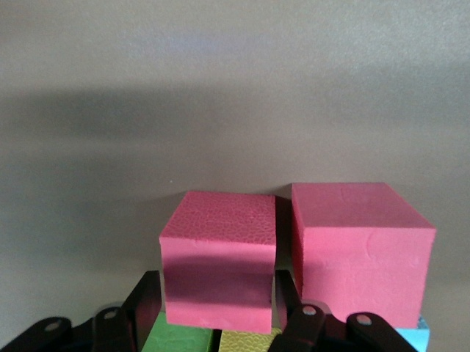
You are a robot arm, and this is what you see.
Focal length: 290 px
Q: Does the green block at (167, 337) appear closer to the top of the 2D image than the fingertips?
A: no
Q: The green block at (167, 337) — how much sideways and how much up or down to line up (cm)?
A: left by 4.3 cm, down by 7.1 cm
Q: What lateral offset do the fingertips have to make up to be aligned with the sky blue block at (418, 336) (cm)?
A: right by 10.7 cm
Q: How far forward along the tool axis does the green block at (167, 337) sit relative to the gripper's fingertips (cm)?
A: 4.8 cm
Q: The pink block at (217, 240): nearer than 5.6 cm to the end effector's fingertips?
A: yes
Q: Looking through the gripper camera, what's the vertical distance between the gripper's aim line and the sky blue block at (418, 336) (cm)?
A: down by 2.3 cm
